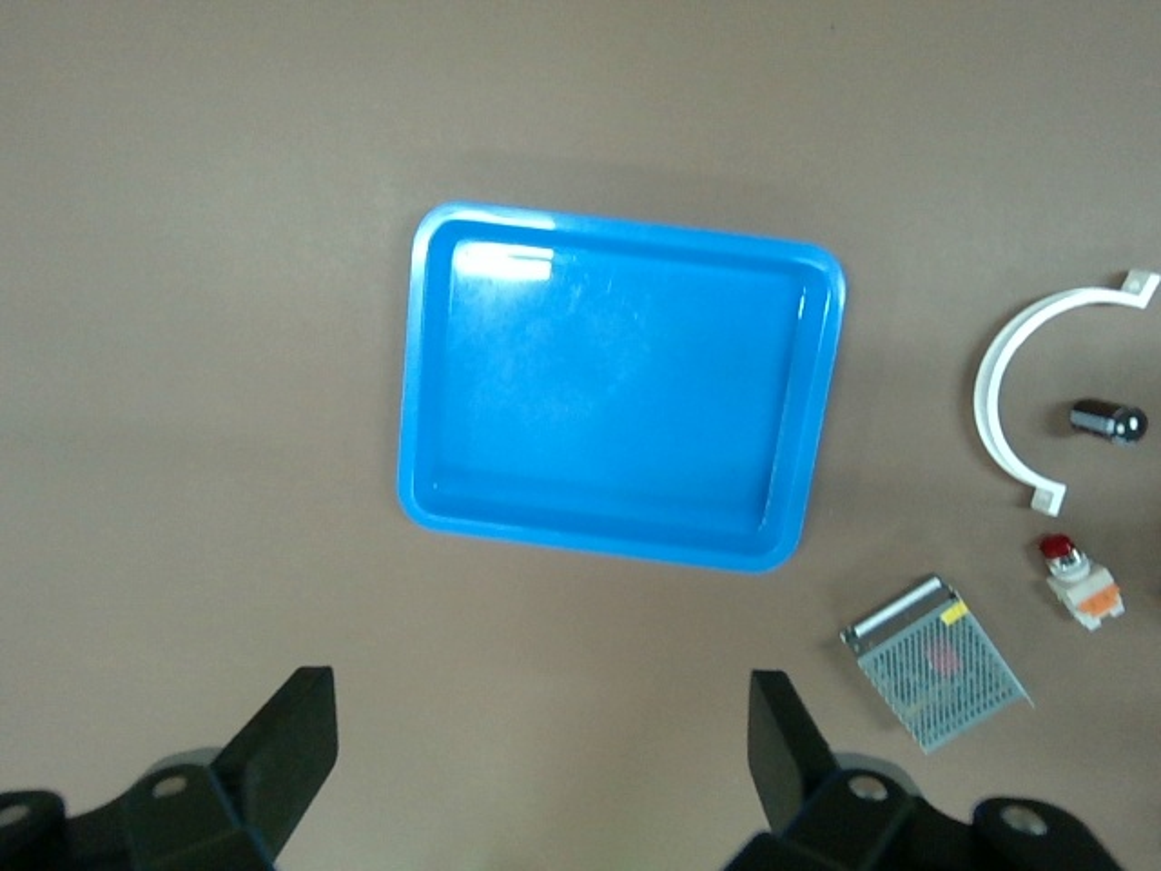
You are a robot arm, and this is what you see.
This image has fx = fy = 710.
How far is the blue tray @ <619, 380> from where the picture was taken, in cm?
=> 58.3 cm
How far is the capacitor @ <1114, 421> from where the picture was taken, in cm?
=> 52.6 cm
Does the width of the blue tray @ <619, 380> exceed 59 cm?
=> nope
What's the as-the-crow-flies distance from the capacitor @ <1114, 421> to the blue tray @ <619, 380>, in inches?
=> 14.9 in
